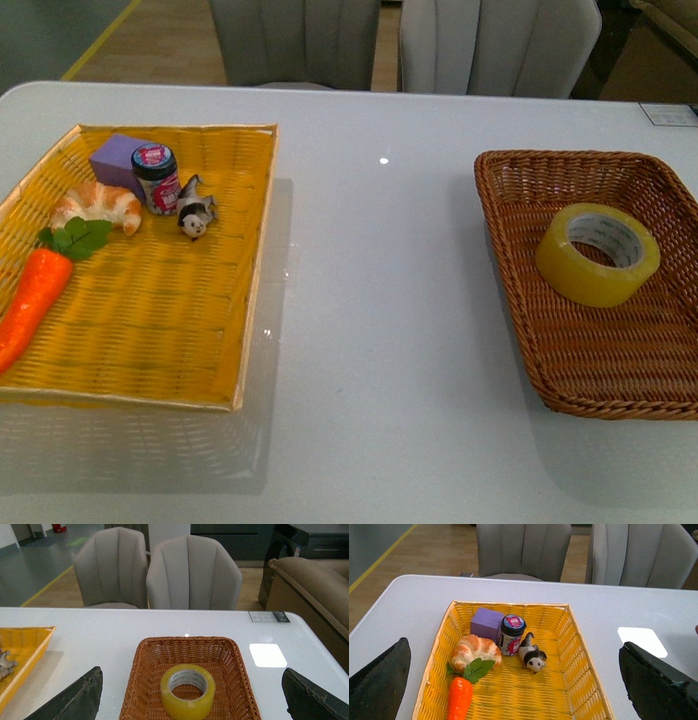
lateral/vertical alignment correction for the yellow flat basket at x=567, y=682
Answer:
14.0 centimetres right, then 31.8 centimetres down
Along the gripper's pointing direction, how far is the fingertip plane from the yellow flat basket at x=567, y=682?
Answer:
~26.2 centimetres
